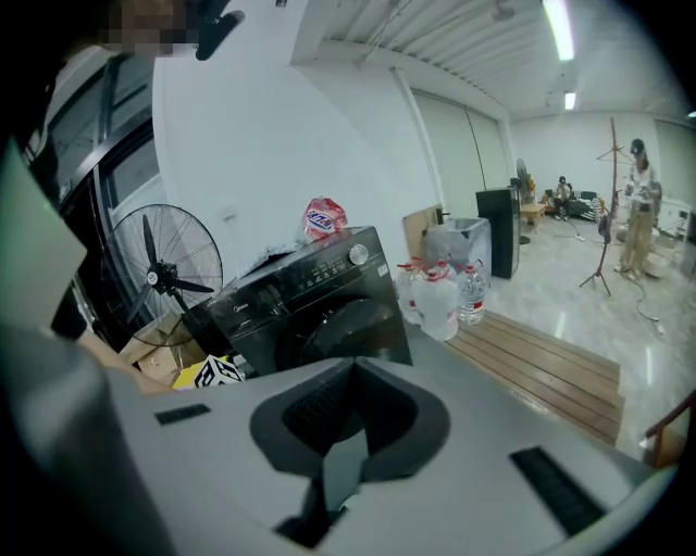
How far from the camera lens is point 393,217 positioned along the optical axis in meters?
1.485

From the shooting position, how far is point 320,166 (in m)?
1.110

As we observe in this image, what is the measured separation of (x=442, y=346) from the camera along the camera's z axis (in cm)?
100.2

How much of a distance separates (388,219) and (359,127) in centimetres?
88.5

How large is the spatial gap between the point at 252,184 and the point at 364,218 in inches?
35.85

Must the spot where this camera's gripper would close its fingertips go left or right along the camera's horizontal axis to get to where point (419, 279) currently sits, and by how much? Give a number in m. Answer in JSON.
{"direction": "right", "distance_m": 0.452}

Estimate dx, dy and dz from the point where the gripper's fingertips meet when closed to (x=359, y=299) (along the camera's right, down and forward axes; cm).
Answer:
(2.5, 2.6, 45.5)

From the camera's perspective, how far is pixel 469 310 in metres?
1.139

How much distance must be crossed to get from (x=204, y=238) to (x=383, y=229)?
4.421 feet

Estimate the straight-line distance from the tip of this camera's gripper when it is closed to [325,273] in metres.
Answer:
0.402

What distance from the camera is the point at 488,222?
133.7 cm

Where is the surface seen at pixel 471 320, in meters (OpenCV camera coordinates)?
(0.964, 0.369, 1.164)

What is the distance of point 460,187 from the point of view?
206.5 cm

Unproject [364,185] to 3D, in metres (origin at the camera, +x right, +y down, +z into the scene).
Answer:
(0.089, -0.780, 1.297)

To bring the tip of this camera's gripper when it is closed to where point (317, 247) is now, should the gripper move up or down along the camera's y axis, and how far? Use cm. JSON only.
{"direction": "up", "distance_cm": 15.2}

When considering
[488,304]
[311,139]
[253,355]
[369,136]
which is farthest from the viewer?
[488,304]

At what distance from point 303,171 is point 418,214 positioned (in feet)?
3.791

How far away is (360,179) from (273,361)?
1393mm

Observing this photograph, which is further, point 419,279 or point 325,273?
point 419,279

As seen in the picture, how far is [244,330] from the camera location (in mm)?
446

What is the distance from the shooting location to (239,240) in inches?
39.34

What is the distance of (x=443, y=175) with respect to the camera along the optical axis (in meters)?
1.853

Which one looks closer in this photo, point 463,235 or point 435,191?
point 463,235

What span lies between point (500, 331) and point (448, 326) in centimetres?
46.4

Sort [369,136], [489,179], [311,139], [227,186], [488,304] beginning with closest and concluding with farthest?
[227,186]
[311,139]
[369,136]
[488,304]
[489,179]

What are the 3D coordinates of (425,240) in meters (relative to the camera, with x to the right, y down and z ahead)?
(0.760, -0.382, 1.650)

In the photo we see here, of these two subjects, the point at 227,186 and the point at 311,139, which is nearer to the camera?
the point at 227,186
